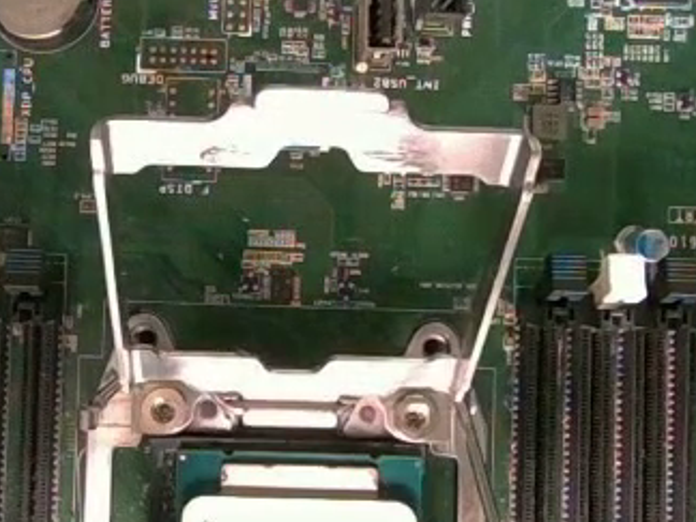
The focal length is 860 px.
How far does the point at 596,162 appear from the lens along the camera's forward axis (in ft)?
0.567

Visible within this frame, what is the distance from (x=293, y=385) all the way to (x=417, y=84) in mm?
63

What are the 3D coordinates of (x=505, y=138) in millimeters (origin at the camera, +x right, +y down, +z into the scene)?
(30, -24, 167)

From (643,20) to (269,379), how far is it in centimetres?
10.2

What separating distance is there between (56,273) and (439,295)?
0.074m

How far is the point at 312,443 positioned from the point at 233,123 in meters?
0.061

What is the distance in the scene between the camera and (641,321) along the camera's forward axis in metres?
0.167

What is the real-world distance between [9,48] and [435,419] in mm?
108

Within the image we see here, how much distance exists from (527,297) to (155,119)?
80 mm

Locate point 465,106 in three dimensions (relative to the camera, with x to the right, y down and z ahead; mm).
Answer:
(23, -30, 170)

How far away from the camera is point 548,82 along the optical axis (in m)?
0.172

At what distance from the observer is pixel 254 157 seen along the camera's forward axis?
0.535 ft

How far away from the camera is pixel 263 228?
164 mm

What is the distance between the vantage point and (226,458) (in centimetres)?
15.7

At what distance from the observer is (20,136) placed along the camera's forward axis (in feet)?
0.520

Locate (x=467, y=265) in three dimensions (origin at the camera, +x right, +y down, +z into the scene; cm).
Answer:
(2.3, 0.1, 16.9)

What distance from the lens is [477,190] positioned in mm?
170

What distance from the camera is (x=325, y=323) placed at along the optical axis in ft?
0.545
